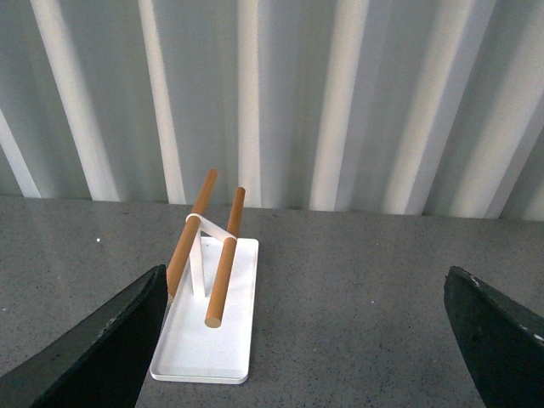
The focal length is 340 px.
- What's the z-distance of the spot at (142, 192) from the camera?
- about 0.715 metres
- I need to know if the spot at (291, 296) is closer than 1 metre to the camera. Answer yes or no.
- yes
- From this vantage point, how far off is the spot at (471, 93)?
- about 0.581 metres
